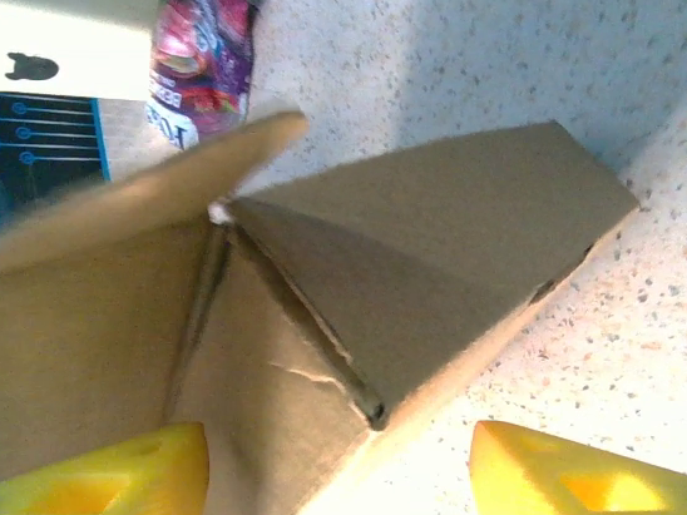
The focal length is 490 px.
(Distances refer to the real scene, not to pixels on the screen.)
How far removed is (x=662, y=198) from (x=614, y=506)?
0.13 meters

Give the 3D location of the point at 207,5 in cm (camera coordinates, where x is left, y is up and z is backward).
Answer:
(9.3, 17.2, -33.3)

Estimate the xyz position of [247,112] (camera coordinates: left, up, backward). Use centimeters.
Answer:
(7.2, 10.9, -36.7)

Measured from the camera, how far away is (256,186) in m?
0.37

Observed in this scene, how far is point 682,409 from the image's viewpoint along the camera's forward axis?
16.5 cm

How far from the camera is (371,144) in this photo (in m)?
0.27

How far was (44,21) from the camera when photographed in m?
0.37

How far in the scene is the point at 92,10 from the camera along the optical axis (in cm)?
38.5

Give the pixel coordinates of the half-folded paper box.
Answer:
[430,261]

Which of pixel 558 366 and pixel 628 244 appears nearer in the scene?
pixel 628 244

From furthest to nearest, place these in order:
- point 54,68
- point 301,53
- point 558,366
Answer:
point 54,68 > point 301,53 > point 558,366

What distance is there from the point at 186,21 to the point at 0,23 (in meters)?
0.14

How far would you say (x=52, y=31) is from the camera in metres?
0.38

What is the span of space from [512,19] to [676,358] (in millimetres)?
142

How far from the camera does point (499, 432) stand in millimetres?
83

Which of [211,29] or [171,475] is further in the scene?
[211,29]

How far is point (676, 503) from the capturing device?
2.44 inches

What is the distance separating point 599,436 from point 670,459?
0.91 inches
